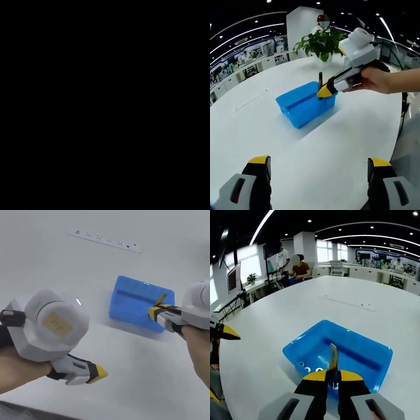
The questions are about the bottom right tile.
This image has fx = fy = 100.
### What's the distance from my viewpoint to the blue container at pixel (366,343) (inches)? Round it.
Approximately 6 inches.

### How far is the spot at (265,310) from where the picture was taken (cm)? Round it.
Roughly 49 centimeters.

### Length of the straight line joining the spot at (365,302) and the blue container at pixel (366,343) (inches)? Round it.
Estimated: 12 inches.

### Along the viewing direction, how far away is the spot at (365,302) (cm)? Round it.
Estimated at 40 centimeters.

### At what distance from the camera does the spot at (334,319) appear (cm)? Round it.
32 centimeters from the camera.

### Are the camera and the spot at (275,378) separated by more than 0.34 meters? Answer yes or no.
No

